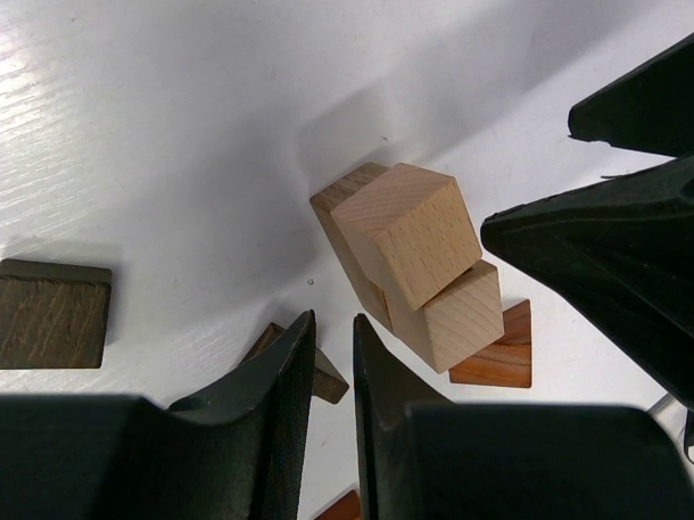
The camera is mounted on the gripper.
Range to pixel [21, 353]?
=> roughly 130 mm
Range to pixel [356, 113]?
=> roughly 168 mm
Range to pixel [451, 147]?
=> roughly 193 mm
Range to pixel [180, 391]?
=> roughly 173 mm
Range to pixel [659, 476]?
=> roughly 30 mm
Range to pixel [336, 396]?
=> roughly 172 mm
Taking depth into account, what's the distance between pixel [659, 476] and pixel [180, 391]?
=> roughly 171 mm
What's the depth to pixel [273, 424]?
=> roughly 70 mm
